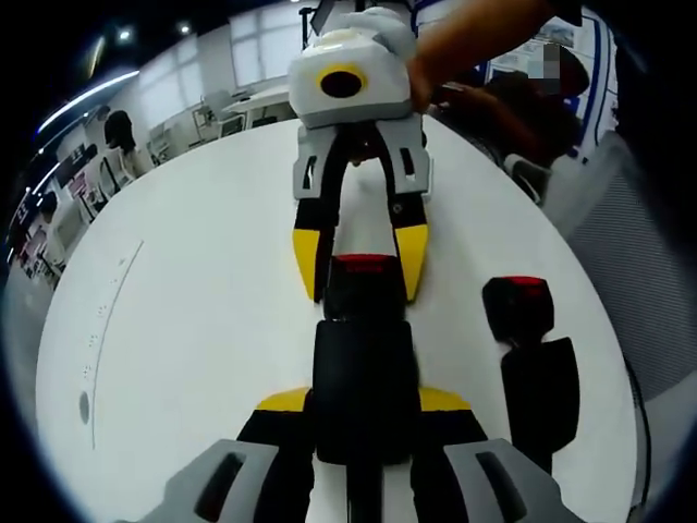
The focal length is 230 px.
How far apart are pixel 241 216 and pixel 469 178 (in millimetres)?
299

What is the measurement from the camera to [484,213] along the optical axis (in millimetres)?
225

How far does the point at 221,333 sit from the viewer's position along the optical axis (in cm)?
14.9

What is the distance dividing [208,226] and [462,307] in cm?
27.9

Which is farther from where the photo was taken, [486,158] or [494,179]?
[486,158]

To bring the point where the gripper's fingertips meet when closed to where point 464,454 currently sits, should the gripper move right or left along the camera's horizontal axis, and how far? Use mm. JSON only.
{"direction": "right", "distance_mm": 29}

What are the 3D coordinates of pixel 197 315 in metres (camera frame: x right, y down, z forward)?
(-0.137, 0.031, 0.158)

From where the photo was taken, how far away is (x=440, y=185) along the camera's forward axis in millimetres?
256

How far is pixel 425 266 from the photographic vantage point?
7.14 inches

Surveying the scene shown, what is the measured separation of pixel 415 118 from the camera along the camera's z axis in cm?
13.2

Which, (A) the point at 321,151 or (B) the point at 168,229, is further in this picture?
(B) the point at 168,229

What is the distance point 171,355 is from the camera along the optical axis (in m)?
0.14

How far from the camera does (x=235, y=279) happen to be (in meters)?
0.18

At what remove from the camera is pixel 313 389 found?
97mm

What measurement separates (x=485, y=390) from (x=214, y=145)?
0.72m

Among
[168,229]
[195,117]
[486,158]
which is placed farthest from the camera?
[195,117]

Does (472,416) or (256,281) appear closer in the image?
(472,416)

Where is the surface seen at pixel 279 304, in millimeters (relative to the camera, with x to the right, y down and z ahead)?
(-60, 20, 164)

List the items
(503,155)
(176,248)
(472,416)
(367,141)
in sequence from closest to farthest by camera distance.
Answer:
(472,416) < (367,141) < (176,248) < (503,155)

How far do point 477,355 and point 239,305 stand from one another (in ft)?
0.59

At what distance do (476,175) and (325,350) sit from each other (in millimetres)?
311

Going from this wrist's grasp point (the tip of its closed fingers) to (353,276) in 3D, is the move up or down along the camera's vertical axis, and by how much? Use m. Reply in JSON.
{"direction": "up", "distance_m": 0.060}

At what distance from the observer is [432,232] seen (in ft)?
0.67

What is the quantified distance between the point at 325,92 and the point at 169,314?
22.0 cm

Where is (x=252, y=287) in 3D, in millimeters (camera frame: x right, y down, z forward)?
(-88, 7, 174)

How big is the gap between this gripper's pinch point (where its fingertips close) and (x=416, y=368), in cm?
3.7

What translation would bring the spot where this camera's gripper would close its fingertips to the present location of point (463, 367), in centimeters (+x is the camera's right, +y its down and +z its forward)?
(6.4, 0.0, 1.6)
